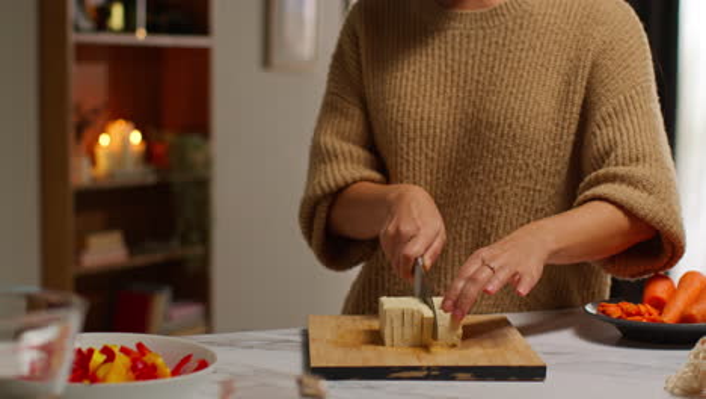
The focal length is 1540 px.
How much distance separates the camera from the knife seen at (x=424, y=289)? 75.3 inches.
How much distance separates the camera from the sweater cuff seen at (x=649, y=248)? 81.9 inches.
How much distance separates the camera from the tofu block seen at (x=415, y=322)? 72.3 inches.
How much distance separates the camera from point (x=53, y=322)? 54.1 inches.
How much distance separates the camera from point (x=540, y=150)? 84.8 inches.
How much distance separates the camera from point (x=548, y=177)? 85.0 inches.
